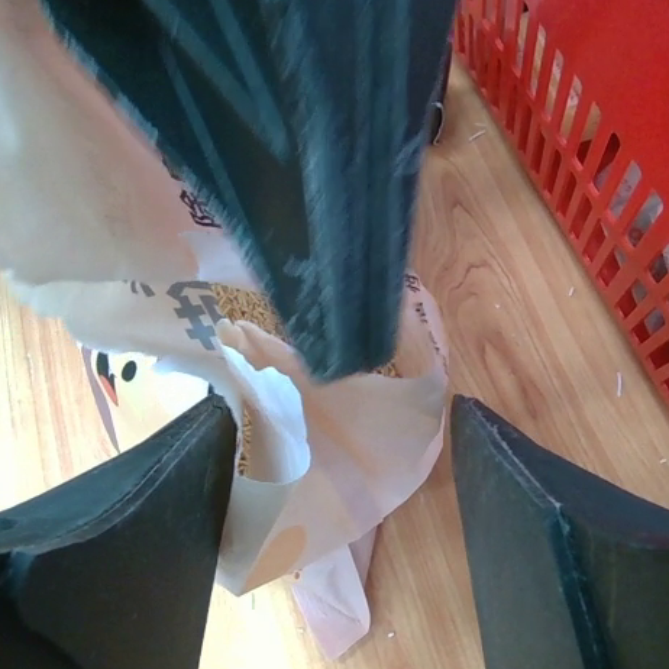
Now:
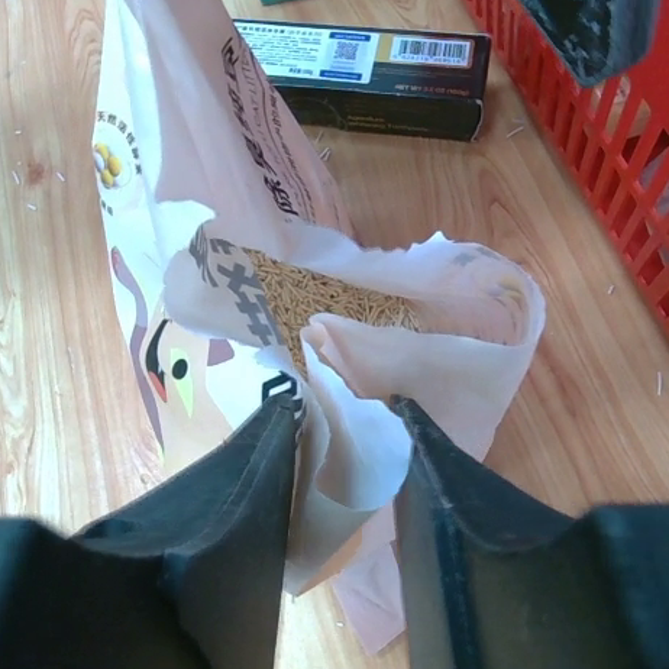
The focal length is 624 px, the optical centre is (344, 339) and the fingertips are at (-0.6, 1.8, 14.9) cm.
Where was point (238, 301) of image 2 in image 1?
[177, 307]
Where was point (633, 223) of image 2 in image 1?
[590, 225]
